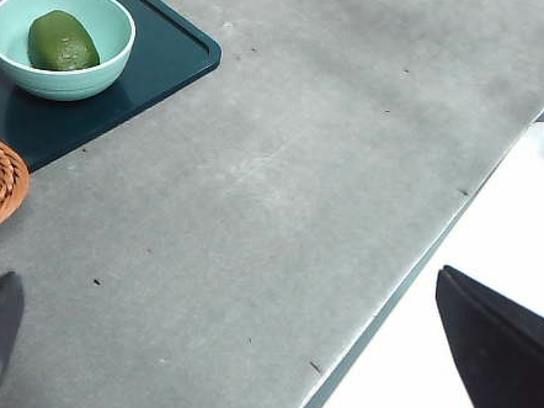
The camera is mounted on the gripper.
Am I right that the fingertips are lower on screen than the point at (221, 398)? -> No.
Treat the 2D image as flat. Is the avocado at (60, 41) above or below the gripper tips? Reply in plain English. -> The avocado at (60, 41) appears above the gripper tips in the 2D image.
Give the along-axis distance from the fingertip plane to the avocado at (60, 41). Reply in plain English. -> Depth-wise, along the approach, the avocado at (60, 41) lies in front of the fingers by 38.3 cm.
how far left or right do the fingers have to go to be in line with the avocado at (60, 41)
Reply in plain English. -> The arm's lateral step to align the jaws with the avocado at (60, 41) is 15.0 cm to the left.
